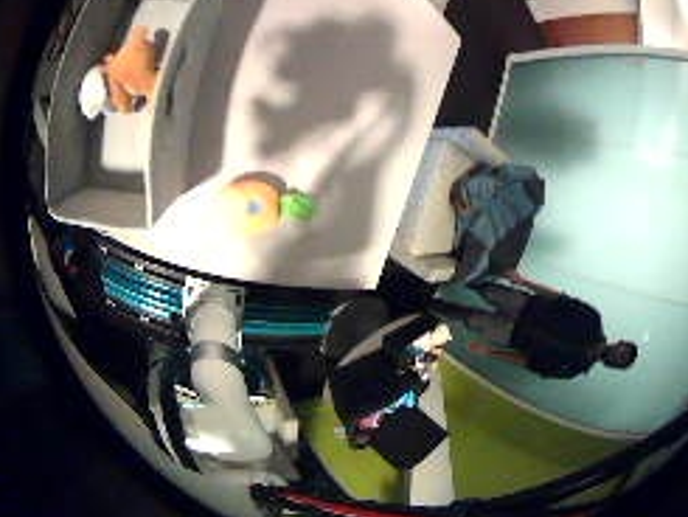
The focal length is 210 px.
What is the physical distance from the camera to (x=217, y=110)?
0.906 feet

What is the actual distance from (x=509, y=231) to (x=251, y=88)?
1424 millimetres

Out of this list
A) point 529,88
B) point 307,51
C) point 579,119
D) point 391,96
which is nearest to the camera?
point 307,51

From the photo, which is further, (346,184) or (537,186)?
(537,186)

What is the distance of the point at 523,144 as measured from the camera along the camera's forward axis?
52.62 inches

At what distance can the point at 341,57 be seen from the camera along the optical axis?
29.0 centimetres

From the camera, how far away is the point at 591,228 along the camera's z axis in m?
0.916

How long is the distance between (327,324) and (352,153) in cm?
46.7

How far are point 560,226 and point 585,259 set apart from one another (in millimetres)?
360

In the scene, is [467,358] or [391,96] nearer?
[391,96]

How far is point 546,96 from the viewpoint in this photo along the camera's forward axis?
100.6cm

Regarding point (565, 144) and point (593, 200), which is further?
point (565, 144)

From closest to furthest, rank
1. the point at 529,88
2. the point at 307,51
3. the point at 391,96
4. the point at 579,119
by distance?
the point at 307,51, the point at 391,96, the point at 579,119, the point at 529,88

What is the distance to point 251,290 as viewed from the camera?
49.9 centimetres

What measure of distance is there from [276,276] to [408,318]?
1000 mm

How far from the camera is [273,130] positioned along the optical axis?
0.326 meters

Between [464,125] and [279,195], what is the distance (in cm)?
199.0

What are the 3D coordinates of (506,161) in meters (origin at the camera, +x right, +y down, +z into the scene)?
(1.003, -0.542, 0.957)

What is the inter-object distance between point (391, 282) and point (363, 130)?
150.5 cm

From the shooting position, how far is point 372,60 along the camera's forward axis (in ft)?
1.014

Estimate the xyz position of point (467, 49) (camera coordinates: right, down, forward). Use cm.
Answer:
(109.7, -193.9, 109.3)

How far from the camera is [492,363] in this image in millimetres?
1633

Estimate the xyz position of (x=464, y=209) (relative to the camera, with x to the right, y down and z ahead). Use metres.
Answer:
(0.657, -0.239, 1.022)
